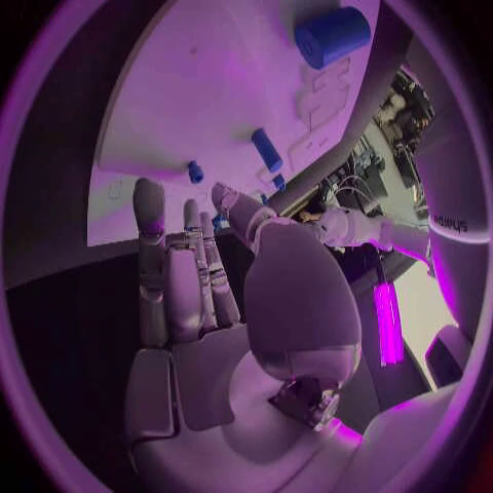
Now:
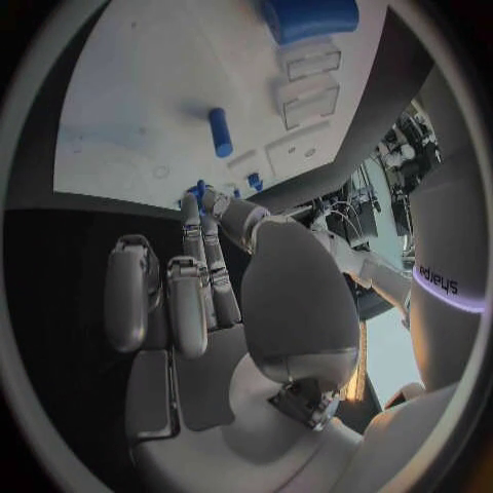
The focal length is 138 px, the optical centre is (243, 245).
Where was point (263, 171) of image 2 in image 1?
[284, 170]
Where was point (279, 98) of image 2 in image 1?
[303, 106]
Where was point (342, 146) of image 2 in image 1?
[347, 127]
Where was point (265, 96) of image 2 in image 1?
[292, 108]
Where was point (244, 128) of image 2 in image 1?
[274, 139]
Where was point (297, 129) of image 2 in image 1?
[315, 128]
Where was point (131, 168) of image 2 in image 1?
[174, 201]
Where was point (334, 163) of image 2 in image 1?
[341, 143]
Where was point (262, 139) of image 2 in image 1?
[286, 143]
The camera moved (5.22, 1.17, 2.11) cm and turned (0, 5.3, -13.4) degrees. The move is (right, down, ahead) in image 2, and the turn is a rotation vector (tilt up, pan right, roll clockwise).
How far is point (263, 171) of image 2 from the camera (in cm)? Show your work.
Same point in image 1: (284, 170)
Lens distortion: too large to triangulate
Depth by eye ≈ 26.2 cm
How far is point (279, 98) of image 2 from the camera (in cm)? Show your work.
Same point in image 1: (303, 106)
Lens distortion: too large to triangulate
Depth by eye ≈ 11.3 cm
